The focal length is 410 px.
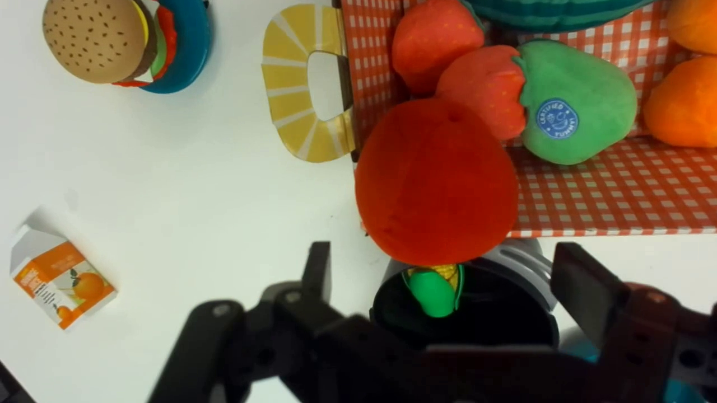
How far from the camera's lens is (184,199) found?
373mm

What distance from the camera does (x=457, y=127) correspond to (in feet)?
0.579

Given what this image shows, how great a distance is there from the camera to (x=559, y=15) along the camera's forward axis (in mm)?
229

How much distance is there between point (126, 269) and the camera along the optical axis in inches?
16.30

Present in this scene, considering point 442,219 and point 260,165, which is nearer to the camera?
point 442,219

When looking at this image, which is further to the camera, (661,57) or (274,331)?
(661,57)

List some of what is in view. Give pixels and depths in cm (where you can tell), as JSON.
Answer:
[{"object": "watermelon slice", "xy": [554, 14]}, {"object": "burger", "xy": [94, 40], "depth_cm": 26.5}, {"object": "green fruit", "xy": [579, 104], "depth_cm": 22.9}, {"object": "dark pot", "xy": [487, 314], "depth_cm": 31.1}, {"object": "apple", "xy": [437, 184], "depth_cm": 17.0}]

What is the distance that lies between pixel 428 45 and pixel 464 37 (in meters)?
0.020

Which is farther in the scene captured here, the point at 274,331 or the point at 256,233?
the point at 256,233

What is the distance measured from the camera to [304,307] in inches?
4.38

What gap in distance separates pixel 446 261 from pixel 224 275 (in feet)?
0.880

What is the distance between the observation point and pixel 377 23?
23.5 centimetres

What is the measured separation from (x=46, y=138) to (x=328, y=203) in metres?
0.268

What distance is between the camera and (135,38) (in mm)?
273

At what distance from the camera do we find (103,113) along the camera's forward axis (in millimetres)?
357

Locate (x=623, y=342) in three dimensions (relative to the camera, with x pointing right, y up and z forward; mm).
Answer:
(57, -31, 89)

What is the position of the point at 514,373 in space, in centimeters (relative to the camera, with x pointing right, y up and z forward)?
(3.3, -3.7, 8.8)

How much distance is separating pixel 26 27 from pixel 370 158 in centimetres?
34.1
